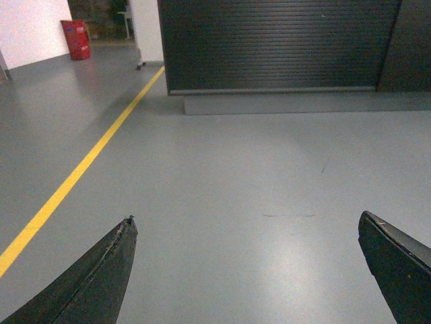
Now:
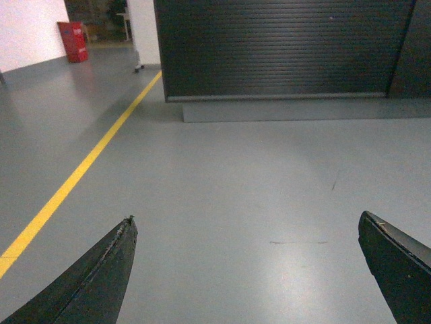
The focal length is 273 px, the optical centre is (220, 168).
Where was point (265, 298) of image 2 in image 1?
[262, 275]
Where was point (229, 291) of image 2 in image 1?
[228, 269]
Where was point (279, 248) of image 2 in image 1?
[276, 231]
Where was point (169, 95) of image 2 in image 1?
[171, 89]
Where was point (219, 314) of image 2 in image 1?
[219, 289]
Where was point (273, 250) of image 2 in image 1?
[269, 233]
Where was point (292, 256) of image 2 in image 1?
[288, 238]
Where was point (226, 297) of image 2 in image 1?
[226, 274]
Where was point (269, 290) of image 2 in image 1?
[266, 268]
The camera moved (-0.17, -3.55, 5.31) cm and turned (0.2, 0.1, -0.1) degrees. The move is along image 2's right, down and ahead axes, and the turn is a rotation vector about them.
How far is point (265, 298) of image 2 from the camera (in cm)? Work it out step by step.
In image 1: (262, 275)
Lens distortion: small
With the camera's turn undone = (262, 275) rotated by (-0.2, -0.1, 0.1) degrees = (261, 276)
Parallax in y = 276 - 298 = -22 px
Pixels from centre = 276 - 168 = 108 px
Depth = (focal length × move down - pixels from centre × move ahead) / parallax = (273 × (-3.55) - 108 × 5.31) / (-22) = (-969.15 - 573.48) / (-22) = -1542.63 / (-22) = 70.1 cm
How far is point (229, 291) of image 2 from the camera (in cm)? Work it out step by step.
In image 1: (228, 269)
Lens distortion: small
With the camera's turn undone = (228, 269) rotated by (-0.2, -0.1, 0.1) degrees = (227, 270)
Parallax in y = 270 - 291 = -21 px
Pixels from centre = 270 - 168 = 102 px
Depth = (focal length × move down - pixels from centre × move ahead) / parallax = (273 × (-3.55) - 102 × 5.31) / (-21) = (-969.15 - 541.62) / (-21) = -1510.77 / (-21) = 71.9 cm
